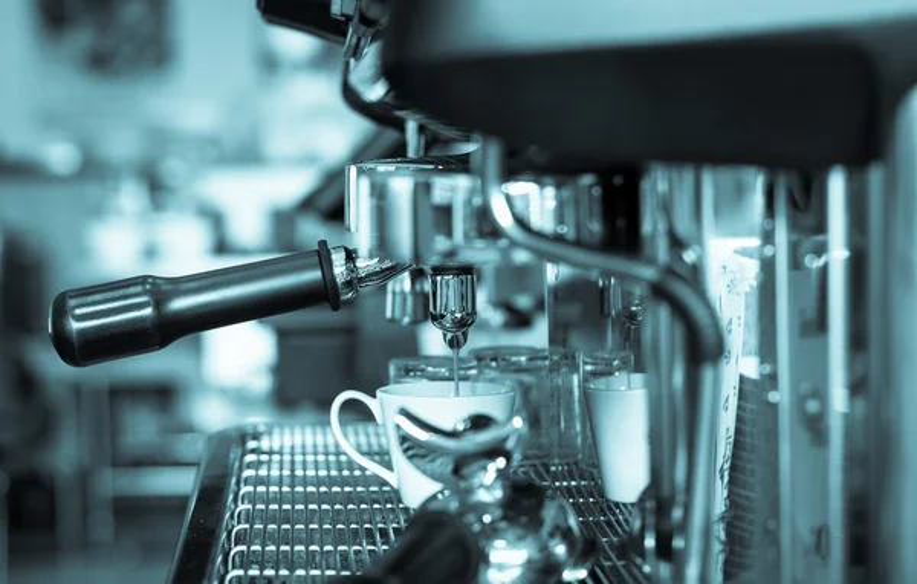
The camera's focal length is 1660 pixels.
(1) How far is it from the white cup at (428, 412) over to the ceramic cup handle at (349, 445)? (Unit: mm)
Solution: around 74 mm
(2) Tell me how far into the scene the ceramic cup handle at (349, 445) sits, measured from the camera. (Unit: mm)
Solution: around 797 mm
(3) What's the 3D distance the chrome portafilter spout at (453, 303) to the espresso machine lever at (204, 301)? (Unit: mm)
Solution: around 125 mm
